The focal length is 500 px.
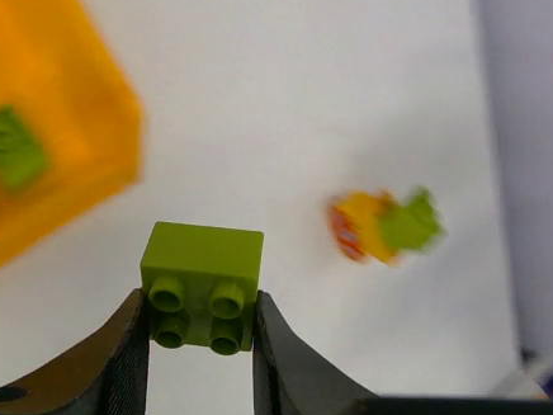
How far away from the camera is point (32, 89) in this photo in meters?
0.313

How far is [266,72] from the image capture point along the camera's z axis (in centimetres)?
44.0

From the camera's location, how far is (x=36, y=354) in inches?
12.20

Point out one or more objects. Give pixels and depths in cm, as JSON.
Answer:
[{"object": "small lime brick", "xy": [202, 262], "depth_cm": 12.8}]

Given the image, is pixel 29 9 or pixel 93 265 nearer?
pixel 29 9

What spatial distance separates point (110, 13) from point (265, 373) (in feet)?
1.100

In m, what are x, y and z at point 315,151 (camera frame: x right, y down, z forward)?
(0.035, -0.052, 0.474)

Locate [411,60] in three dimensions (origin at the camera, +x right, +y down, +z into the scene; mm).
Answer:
(146, -160, 570)

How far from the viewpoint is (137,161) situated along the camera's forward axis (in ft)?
1.009

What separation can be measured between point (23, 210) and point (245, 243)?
20.0 centimetres

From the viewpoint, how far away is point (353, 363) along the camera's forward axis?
1.650 ft

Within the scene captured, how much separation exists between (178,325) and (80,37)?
0.224 metres

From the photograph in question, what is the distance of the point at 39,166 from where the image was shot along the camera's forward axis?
299mm

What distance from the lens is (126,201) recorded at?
0.354 metres

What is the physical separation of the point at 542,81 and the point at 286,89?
1.271 ft

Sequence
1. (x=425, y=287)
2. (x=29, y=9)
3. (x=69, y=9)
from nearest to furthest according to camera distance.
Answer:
(x=69, y=9), (x=29, y=9), (x=425, y=287)

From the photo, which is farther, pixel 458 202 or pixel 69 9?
pixel 458 202

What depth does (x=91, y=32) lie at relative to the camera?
10.55 inches
